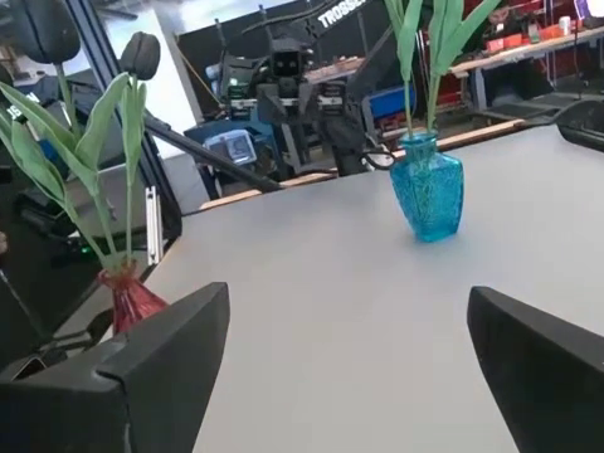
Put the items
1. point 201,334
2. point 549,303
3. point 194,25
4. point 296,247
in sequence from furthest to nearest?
point 194,25, point 296,247, point 549,303, point 201,334

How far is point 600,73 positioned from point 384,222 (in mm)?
4697

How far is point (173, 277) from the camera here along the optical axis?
0.62 metres

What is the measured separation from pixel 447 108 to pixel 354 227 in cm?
444.7

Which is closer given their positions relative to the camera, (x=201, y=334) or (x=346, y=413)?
(x=201, y=334)

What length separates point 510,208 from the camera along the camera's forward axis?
0.51m

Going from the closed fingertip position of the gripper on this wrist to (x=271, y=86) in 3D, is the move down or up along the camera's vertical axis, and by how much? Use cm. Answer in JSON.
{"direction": "up", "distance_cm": 22.8}

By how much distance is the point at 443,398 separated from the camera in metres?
0.29

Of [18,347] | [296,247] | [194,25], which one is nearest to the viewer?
[296,247]

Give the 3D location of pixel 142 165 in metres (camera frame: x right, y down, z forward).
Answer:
(-0.299, -0.115, 0.774)

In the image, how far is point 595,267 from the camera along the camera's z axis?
367 millimetres

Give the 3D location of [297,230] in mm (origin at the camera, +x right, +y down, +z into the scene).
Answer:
(-6, 7, 638)

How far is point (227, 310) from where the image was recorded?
4.02 inches

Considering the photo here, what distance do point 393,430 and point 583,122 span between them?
0.68 meters

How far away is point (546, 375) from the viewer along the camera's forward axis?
75mm

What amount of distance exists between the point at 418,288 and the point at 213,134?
268.2 centimetres

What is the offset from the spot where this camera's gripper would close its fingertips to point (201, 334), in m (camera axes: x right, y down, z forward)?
(-0.035, 0.003, -0.024)

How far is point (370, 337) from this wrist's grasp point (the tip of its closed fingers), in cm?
28.3

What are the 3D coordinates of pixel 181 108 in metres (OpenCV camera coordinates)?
(-1.364, -1.338, 4.674)

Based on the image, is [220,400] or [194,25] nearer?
[220,400]

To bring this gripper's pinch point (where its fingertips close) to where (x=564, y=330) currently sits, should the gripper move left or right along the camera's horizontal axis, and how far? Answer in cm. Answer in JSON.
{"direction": "right", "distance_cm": 3.7}

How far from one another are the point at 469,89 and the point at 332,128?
2968mm

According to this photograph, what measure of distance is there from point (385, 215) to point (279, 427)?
35.9cm

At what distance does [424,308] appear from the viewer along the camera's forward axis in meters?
0.39

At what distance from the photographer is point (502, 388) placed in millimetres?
88

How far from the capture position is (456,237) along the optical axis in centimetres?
48.7

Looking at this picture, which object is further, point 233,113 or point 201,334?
point 233,113
